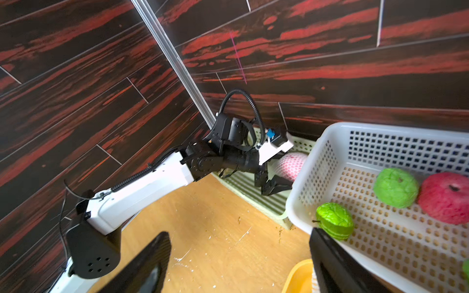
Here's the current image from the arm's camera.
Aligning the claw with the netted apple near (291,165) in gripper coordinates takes 135 millimeters right and 141 millimeters down.
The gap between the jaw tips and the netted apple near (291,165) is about 350 millimeters.
